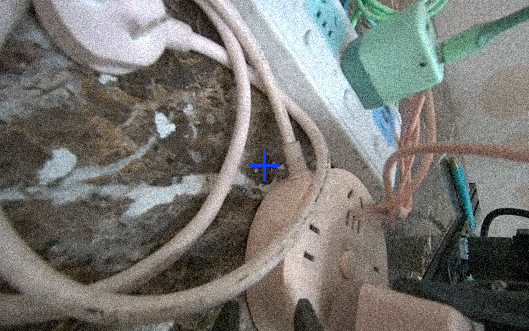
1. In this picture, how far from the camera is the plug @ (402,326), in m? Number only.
0.080
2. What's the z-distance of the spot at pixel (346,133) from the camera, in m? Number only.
0.150
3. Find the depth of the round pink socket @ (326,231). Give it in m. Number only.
0.116
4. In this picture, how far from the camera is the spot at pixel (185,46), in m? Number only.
0.108
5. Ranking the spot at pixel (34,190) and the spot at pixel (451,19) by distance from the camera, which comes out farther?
spot at pixel (451,19)
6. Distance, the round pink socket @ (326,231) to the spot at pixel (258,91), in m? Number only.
0.084
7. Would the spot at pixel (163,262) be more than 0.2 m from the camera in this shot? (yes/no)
no
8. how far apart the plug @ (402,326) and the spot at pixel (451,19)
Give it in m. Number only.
0.753
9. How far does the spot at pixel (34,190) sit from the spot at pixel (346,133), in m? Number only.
0.147
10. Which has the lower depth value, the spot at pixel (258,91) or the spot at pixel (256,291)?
spot at pixel (256,291)
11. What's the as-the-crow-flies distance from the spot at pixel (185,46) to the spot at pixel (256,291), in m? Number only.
0.108
